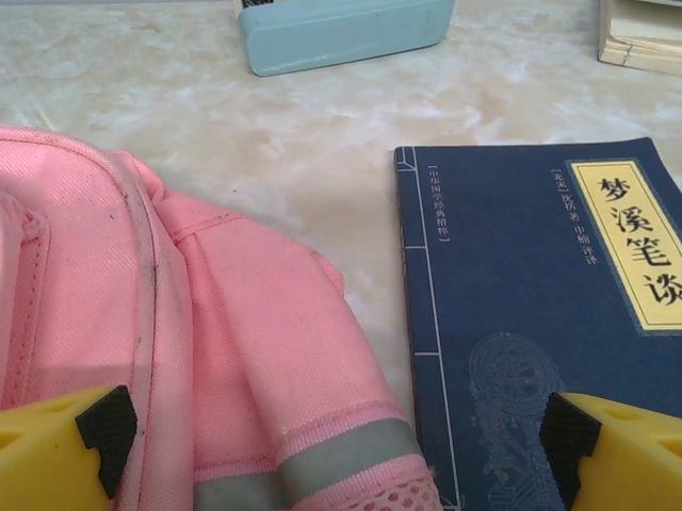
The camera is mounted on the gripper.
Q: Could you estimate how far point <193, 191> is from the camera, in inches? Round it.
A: approx. 9 in
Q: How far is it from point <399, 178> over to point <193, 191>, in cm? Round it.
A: approx. 11 cm
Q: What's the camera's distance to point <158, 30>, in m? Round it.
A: approx. 0.32 m
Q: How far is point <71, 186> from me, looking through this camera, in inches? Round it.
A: approx. 5 in
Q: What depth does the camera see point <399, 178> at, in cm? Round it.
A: approx. 21 cm
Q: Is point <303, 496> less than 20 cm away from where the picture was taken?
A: yes
